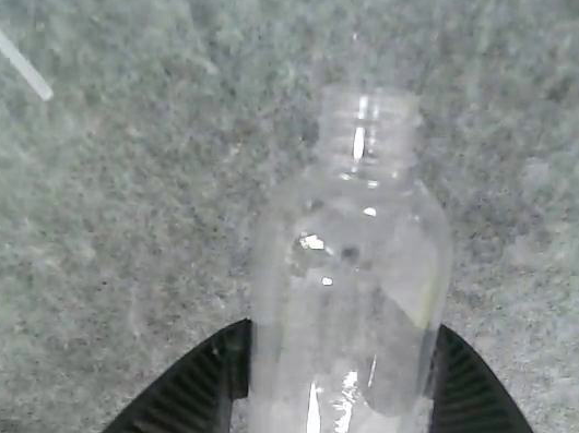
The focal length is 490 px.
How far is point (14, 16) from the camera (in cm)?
11.9
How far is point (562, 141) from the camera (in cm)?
13.9
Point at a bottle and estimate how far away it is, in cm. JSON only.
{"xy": [354, 253], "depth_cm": 13.4}
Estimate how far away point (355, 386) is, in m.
0.147
